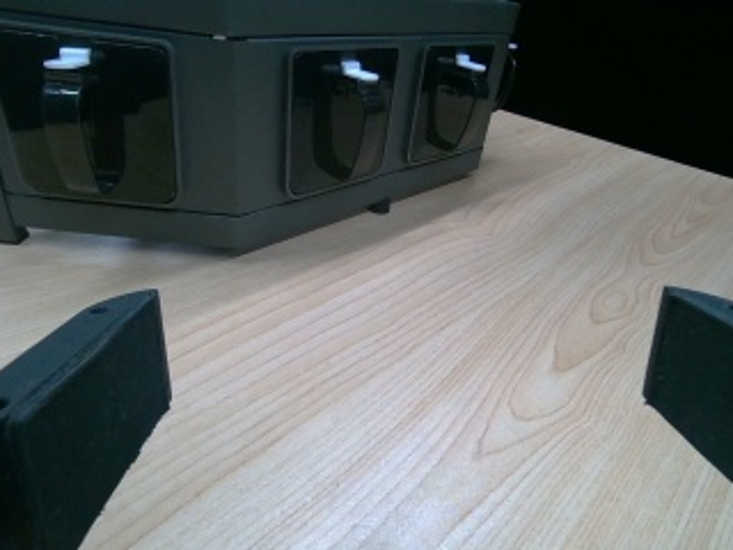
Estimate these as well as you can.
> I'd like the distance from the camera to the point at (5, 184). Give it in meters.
0.273 m.
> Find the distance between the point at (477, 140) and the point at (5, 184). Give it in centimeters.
35.5 cm.
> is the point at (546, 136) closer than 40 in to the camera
Yes.
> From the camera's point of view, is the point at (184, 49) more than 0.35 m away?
No.
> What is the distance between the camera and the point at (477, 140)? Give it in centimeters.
44.6 cm.
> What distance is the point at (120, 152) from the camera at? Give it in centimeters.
26.3 cm.
